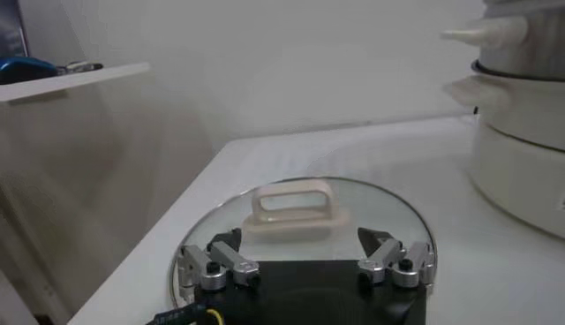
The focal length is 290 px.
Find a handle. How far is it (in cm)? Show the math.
Position in the image: (298, 214)
Edge pixels: (251, 204), (335, 197)
Span in pixels = sqrt((335 - 251)^2 + (204 - 197)^2) = 84 px
Actual span ≈ 8.9 cm
Distance = focal length * actual span / span in pixels = 290 * 8.9 / 84 = 30.7 cm
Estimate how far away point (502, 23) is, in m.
0.249
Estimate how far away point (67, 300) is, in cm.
109.3
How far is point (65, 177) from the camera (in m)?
0.843
